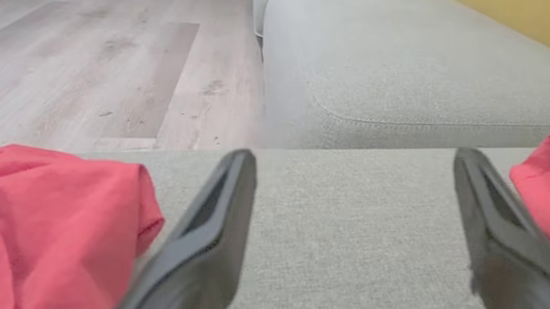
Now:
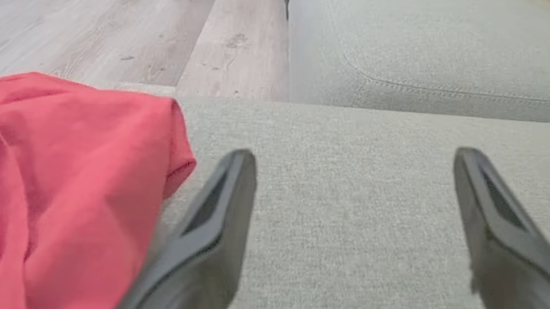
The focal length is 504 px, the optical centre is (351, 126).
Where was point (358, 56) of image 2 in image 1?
[327, 98]
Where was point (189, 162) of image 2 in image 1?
[157, 221]
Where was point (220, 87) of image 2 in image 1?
[199, 135]
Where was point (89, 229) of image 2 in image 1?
[68, 290]
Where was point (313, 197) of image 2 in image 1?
[281, 241]
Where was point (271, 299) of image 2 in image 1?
out of view
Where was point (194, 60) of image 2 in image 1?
[172, 110]
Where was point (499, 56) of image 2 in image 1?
[461, 87]
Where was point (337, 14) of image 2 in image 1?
[305, 58]
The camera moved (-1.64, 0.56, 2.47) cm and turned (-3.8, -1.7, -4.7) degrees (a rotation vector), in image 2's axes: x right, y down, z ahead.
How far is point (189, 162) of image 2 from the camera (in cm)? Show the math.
In image 1: (157, 221)
Lens distortion: small
Without the rotation = (157, 221) rotated by (3.8, 1.7, 4.7) degrees = (170, 171)
Parallax in x = 170 − 189 = -19 px
Pixels from centre = 170 − 351 = -181 px
Depth = (focal length × move right − pixels from centre × move ahead) / parallax = (504 × (-1.64) − (-181) × 2.47) / (-19) = (-826.56 − (-447.07)) / (-19) = -379.49 / (-19) = 20.0 cm
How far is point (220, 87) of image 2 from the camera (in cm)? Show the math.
In image 1: (199, 135)
Lens distortion: small
Without the rotation = (199, 135) rotated by (3.8, 1.7, 4.7) degrees = (216, 90)
Parallax in x = 216 − 220 = -4 px, too small to triangulate
Estimated depth ≈ 122.7 cm
